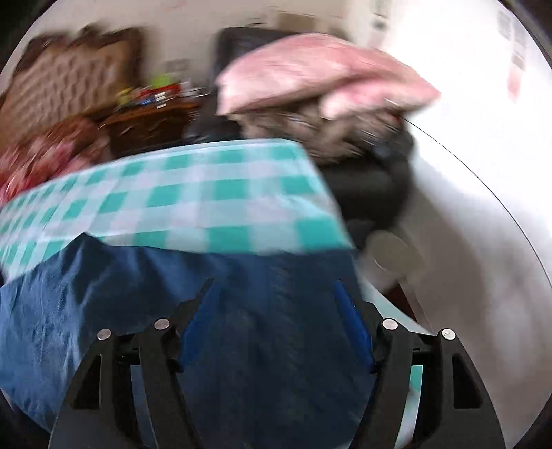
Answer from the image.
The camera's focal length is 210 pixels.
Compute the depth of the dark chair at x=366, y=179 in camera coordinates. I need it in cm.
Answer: 71.6
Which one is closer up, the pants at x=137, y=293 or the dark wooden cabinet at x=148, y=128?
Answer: pants
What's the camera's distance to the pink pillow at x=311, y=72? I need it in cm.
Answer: 50.2
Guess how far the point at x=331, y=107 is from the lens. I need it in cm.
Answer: 60.9
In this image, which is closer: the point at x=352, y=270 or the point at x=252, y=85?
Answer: point at x=352, y=270
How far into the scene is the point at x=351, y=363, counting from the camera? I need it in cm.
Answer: 14.6
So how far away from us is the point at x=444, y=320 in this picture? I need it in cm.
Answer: 62.3
